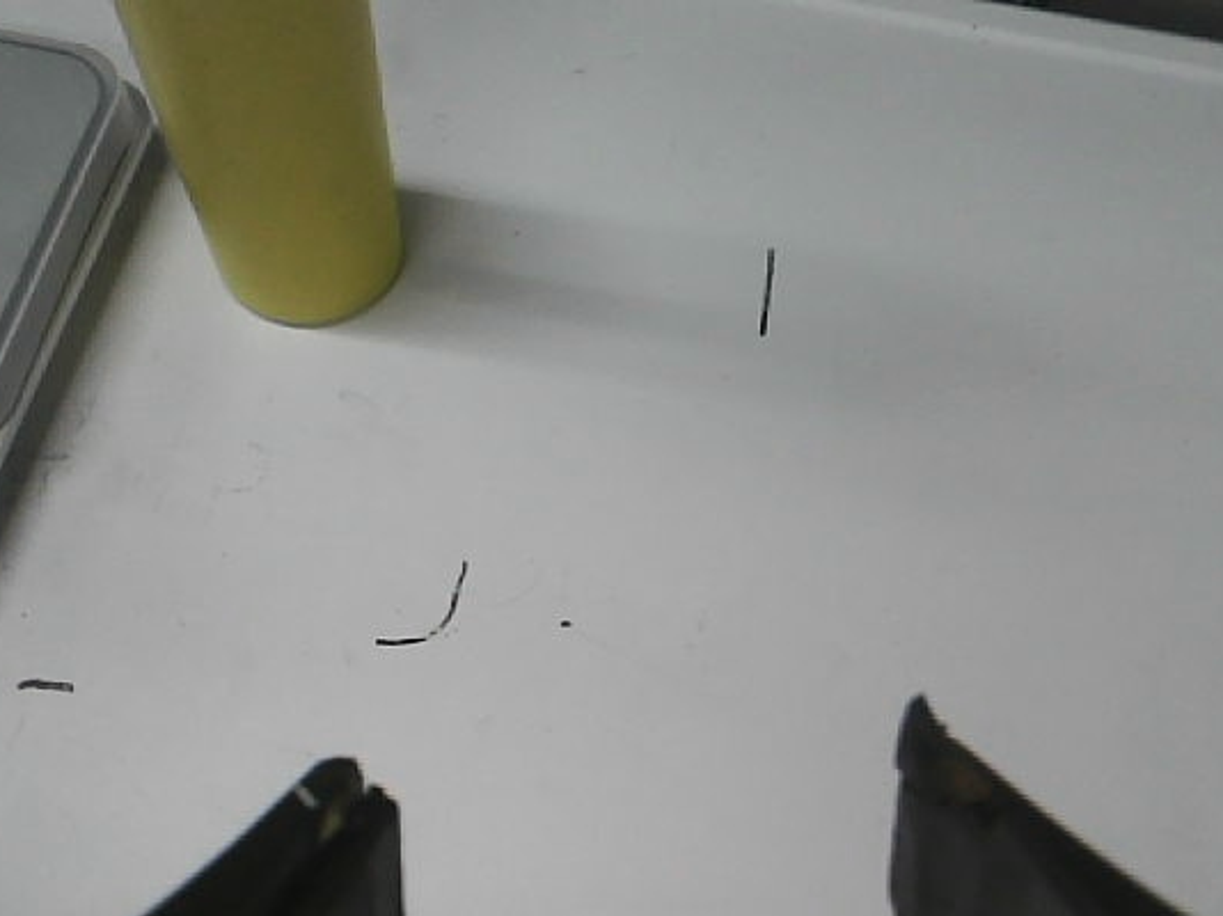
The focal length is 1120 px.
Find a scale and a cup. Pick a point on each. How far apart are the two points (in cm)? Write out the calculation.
Scale: at (21, 136), depth ≈ 35.8 cm
Cup: at (262, 85), depth ≈ 28.7 cm
Difference in the image plane ≈ 9.8 cm
Depth difference = 35.8 - 28.7 = 7.1 cm
Distance = √(difference in the image plane² + depth difference²) = √(9.8² + 7.1²) = 12.1 cm
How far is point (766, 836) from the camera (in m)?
0.322
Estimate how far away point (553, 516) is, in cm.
36.0
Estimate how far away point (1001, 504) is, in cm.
37.5
